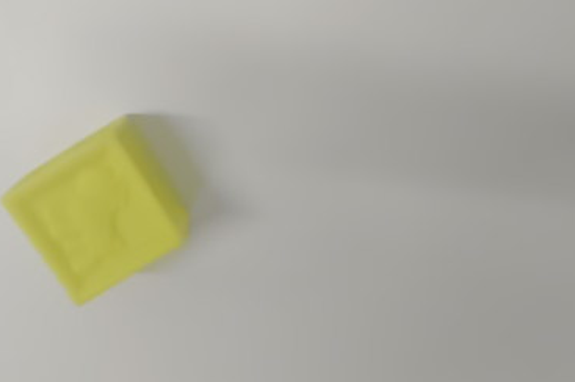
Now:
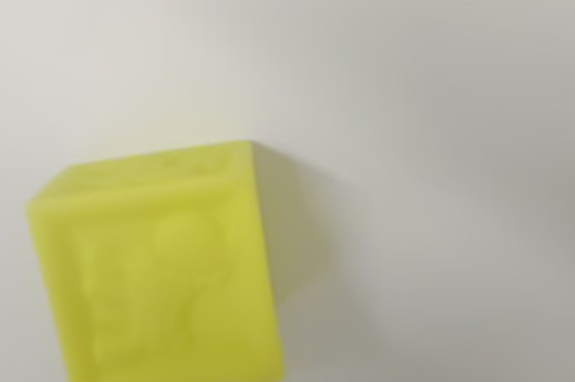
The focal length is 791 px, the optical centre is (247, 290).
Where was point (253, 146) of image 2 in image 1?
[128, 116]
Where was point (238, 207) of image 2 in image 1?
[114, 154]
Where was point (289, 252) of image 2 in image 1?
[181, 173]
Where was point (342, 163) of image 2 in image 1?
[188, 105]
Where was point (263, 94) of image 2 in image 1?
[123, 82]
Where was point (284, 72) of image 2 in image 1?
[129, 64]
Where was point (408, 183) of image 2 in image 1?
[234, 101]
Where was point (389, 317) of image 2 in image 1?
[261, 189]
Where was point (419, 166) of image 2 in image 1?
[236, 87]
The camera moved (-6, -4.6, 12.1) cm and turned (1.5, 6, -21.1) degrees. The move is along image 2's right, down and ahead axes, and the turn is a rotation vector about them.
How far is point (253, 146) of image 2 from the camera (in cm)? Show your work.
In image 1: (128, 116)
Lens distortion: small
With the camera's turn undone = (128, 116) rotated by (-1.5, -6, 21.1) degrees = (113, 88)
Disparity in x = 113 - 253 = -140 px
Pixels from centre = 113 - 247 = -134 px
Depth = (focal length * move right - pixels from centre * move ahead) / disparity = (791 * (-6) - (-134) * 12.1) / (-140) = (-4746 - (-1621.4)) / (-140) = -3124.6 / (-140) = 22.3 cm
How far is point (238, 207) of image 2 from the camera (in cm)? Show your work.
In image 1: (114, 154)
Lens distortion: small
With the camera's turn undone = (114, 154) rotated by (-1.5, -6, 21.1) degrees = (85, 118)
Disparity in x = 85 - 238 = -153 px
Pixels from centre = 85 - 247 = -162 px
Depth = (focal length * move right - pixels from centre * move ahead) / disparity = (791 * (-6) - (-162) * 12.1) / (-153) = (-4746 - (-1960.2)) / (-153) = -2785.8 / (-153) = 18.2 cm
